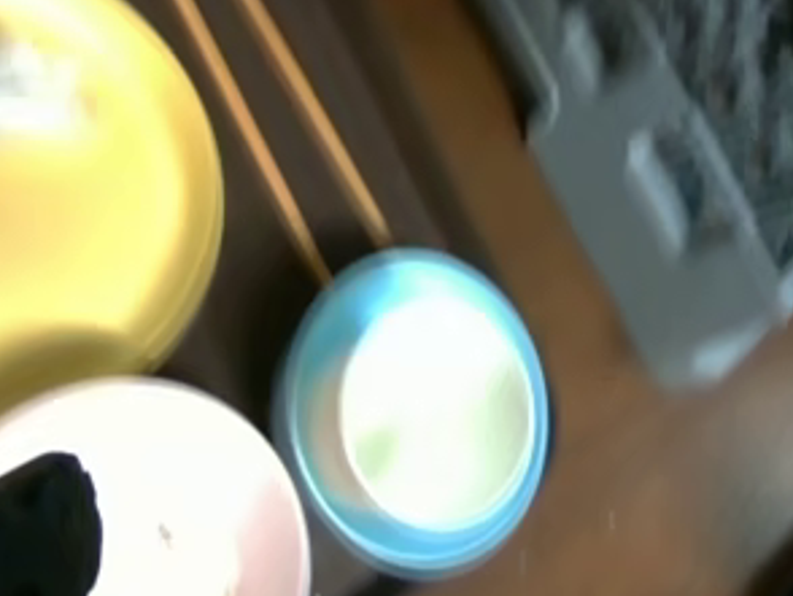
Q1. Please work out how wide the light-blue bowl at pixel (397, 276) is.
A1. around 121 mm

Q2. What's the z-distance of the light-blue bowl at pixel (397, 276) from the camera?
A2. around 359 mm

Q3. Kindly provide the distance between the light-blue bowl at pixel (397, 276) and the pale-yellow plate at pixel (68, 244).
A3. around 125 mm

